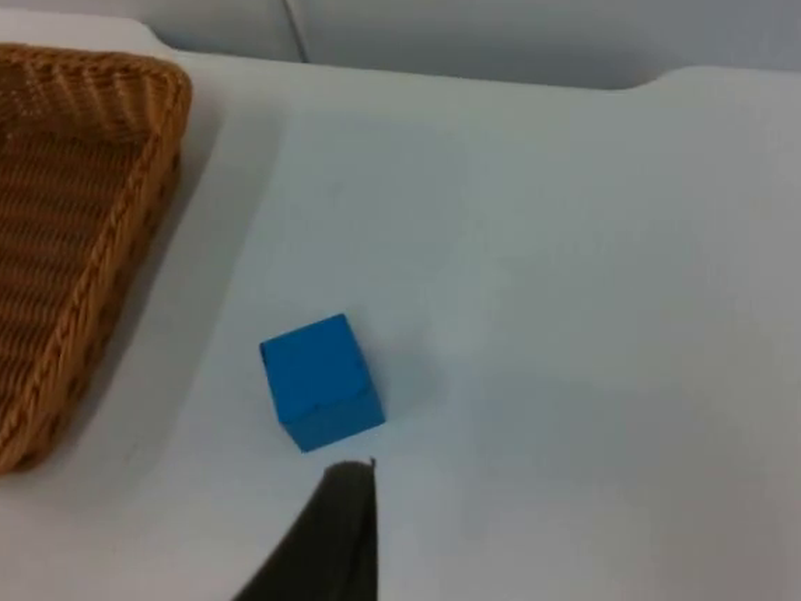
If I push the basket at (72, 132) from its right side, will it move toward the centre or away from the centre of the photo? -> away from the centre
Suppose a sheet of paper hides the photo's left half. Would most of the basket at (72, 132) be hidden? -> yes
